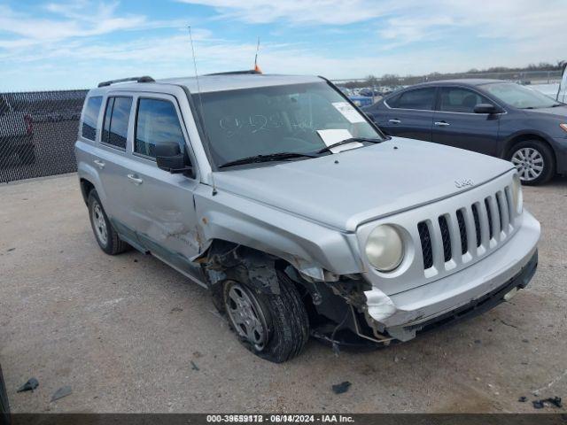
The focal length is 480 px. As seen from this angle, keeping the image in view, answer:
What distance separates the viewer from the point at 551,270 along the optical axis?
4.39 metres

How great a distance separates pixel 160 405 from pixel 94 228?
11.5ft

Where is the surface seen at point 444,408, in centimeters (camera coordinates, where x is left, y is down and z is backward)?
(-92, 113, -276)

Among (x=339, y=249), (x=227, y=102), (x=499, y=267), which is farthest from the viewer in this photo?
(x=227, y=102)

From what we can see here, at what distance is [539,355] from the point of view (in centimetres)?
316

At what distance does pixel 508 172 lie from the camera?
3.36 meters

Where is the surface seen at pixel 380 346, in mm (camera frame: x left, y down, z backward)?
(-553, 765, -2742)

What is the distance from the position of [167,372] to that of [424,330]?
1.77 meters

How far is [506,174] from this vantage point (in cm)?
331

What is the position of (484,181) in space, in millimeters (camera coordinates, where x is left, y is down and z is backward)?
(-1282, -195, -3074)

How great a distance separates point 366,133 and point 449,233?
165cm

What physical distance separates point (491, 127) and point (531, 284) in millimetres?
4247

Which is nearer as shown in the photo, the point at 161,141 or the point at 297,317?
the point at 297,317

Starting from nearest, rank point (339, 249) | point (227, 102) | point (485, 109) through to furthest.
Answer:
point (339, 249) → point (227, 102) → point (485, 109)

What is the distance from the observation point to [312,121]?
395cm

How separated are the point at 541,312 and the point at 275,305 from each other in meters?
2.14

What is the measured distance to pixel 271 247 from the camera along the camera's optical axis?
110 inches

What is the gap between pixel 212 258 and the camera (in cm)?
334

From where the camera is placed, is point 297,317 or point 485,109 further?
point 485,109

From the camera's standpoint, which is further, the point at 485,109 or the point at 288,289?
the point at 485,109

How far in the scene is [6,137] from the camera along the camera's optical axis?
10992 millimetres

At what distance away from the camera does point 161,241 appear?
407 centimetres

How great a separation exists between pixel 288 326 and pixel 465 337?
1337mm
